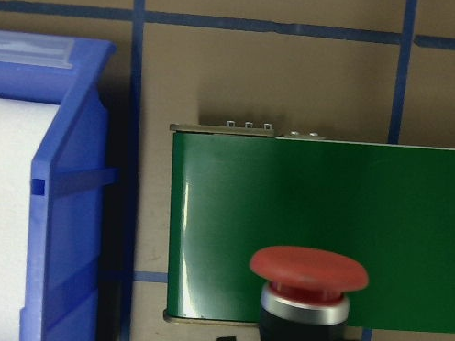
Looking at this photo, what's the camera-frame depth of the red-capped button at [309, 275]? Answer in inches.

The camera is 6.4 inches from the red-capped button at [309, 275].

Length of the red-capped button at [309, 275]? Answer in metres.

Around 0.048 metres, longest side.

